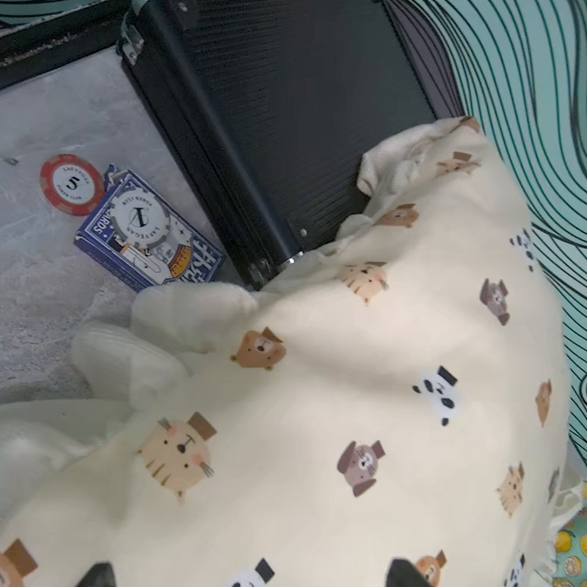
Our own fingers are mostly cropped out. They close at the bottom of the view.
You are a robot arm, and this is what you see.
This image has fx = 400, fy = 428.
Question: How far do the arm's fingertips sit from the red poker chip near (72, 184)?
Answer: Approx. 0.260 m.

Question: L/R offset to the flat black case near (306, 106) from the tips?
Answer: 0.043 m right.

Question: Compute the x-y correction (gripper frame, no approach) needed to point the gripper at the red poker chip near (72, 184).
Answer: 0.121 m left, then 0.056 m up.

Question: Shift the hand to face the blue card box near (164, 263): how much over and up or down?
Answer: 0.061 m left, then 0.010 m up.

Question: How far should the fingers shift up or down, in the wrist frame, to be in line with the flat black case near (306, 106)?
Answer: 0.102 m up.

